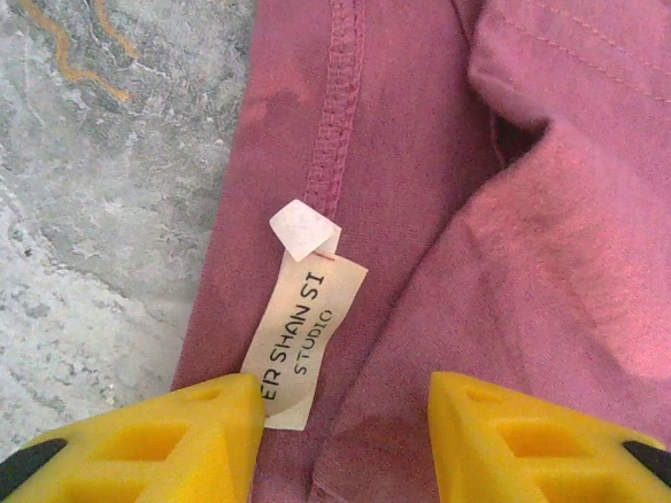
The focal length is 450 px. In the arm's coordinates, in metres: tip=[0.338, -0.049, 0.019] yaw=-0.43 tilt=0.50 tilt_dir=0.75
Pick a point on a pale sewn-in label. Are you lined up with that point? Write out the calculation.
Pale sewn-in label: pixel (301, 337)
Spot straight below the gripper: (340, 395)
Error right in the picture ≈ -0.008 m
Error up in the picture ≈ 0.014 m
Picture right, in the arm's axes = (cos(yaw), sin(yaw)) = (cos(-0.43), sin(-0.43)) = (0.909, -0.417)
Picture up, in the arm's axes = (-sin(yaw), cos(yaw)) = (0.417, 0.909)
Move = error right × picture right + error up × picture up = -0.008 × (0.909, -0.417) + 0.014 × (0.417, 0.909) = (-0.001, 0.016) m
Target = tip + move = (0.338, -0.049) + (-0.001, 0.016) = (0.337, -0.033) m
Distance to move = √((-0.001)² + 0.016²) = 0.016 m
Lined up (within 0.02 m)? 0.016 < 0.02, so yes
